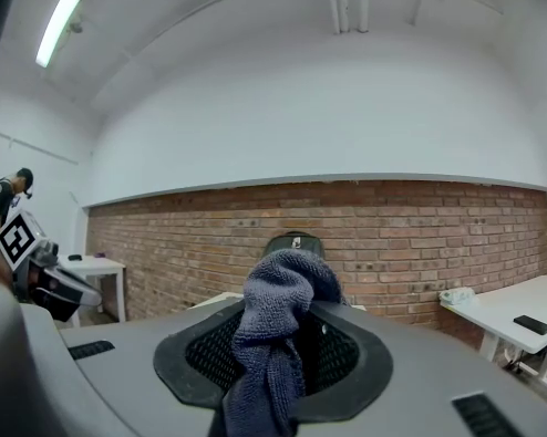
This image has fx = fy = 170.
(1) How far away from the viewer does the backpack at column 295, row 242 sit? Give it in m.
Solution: 0.832
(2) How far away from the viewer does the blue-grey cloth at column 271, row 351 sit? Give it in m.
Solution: 0.080
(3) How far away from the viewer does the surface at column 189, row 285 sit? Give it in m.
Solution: 1.077
